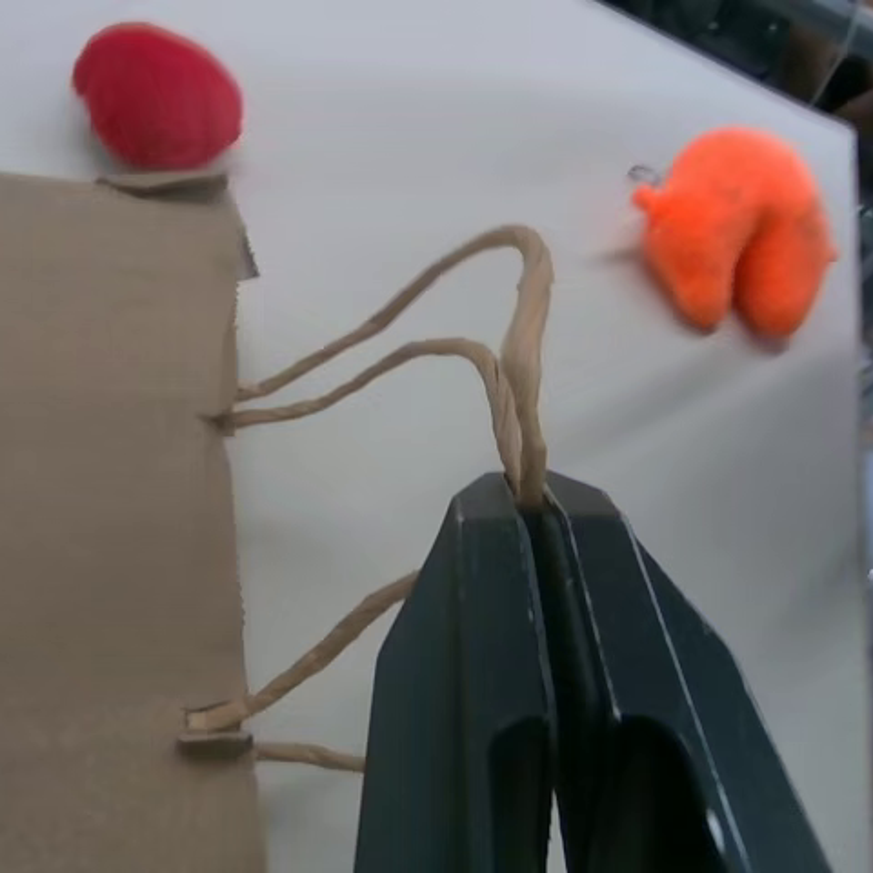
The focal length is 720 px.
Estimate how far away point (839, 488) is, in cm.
31.0
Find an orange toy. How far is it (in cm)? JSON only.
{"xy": [737, 235], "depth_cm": 33.8}
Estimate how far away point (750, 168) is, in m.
0.347
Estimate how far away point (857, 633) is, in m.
0.262
